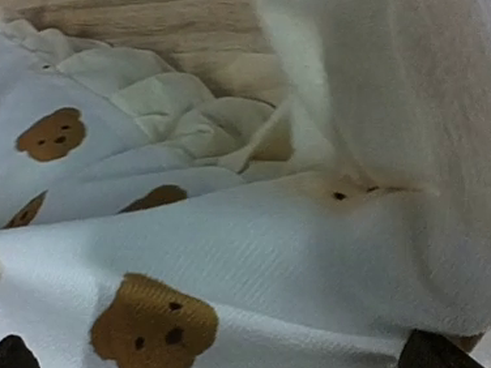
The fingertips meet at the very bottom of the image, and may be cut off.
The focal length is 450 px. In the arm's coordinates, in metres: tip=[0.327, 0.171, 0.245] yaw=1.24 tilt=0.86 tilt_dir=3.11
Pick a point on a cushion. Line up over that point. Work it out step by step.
Cushion: at (204, 282)
Going straight down, the gripper lands at: (235, 358)
Gap right in the picture ≈ -0.009 m
Gap up in the picture ≈ 0.019 m
Picture right, in the arm's axes = (cos(yaw), sin(yaw)) = (cos(1.24), sin(1.24)) = (0.325, 0.946)
Picture up, in the arm's axes = (-sin(yaw), cos(yaw)) = (-0.946, 0.325)
Move = gap right * picture right + gap up * picture up = -0.009 * (0.325, 0.946) + 0.019 * (-0.946, 0.325) = (-0.021, -0.002) m
New position = tip + move = (0.327, 0.171) + (-0.021, -0.002) = (0.306, 0.169) m
Length of the move = sqrt((-0.021)^2 + (-0.002)^2) = 0.021 m
Lined up already (within 0.02 m)? 0.021 >= 0.02, so no
